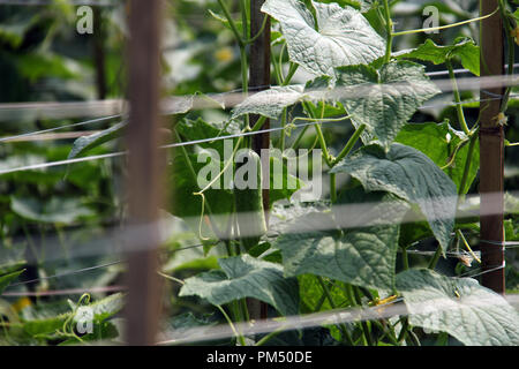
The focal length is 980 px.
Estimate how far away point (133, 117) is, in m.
0.780
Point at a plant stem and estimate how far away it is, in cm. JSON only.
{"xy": [446, 25], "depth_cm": 125.2}
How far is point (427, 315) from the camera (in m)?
1.126
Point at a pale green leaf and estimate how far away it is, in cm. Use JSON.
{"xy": [345, 243], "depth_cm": 113.9}
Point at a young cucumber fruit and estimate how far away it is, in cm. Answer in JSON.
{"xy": [249, 200], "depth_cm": 126.2}
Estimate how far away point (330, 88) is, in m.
1.185
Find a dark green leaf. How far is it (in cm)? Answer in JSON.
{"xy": [407, 182], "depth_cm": 113.8}
